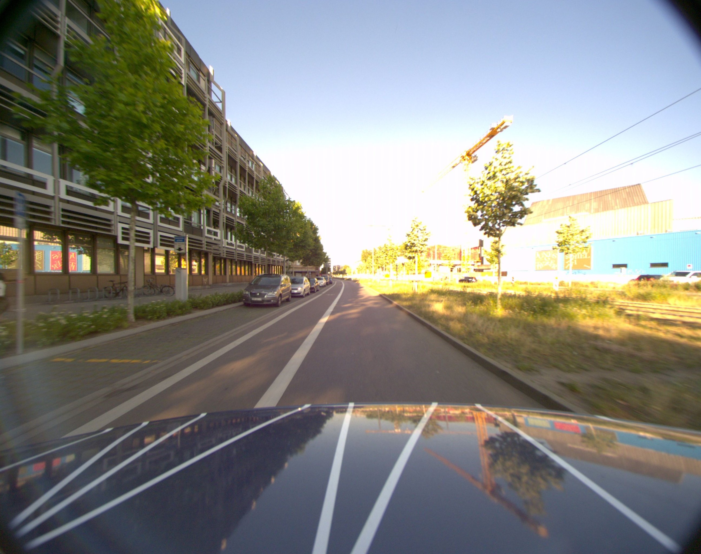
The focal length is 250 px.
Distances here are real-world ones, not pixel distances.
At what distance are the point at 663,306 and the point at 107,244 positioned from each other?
28676mm

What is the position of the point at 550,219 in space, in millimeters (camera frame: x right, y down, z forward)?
(59173, -17927, 73361)

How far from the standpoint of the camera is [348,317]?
9.80m

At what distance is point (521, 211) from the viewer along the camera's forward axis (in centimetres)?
800

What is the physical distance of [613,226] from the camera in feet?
192

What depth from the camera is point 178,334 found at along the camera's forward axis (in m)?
7.11

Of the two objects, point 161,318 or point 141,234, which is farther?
point 141,234

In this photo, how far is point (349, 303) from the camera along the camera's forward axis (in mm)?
14836

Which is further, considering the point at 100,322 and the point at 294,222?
the point at 294,222

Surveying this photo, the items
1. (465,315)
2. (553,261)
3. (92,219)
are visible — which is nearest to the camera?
(465,315)

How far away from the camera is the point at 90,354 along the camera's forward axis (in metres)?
5.19

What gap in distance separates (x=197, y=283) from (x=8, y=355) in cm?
1818

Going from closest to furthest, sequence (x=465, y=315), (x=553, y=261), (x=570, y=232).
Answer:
(x=465, y=315) → (x=570, y=232) → (x=553, y=261)

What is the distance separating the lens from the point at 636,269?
42059 mm

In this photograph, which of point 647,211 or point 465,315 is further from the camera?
point 647,211

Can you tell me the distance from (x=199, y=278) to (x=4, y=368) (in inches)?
741

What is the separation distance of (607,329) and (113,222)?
2096 centimetres

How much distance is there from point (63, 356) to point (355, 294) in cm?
1696

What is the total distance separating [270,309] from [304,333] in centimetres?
574

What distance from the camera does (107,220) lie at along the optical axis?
41.7 feet

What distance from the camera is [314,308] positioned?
504 inches

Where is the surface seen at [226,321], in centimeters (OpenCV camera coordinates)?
(-472, 155, 925)

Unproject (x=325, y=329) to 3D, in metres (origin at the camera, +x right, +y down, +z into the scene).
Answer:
(-0.84, 1.56, 7.75)
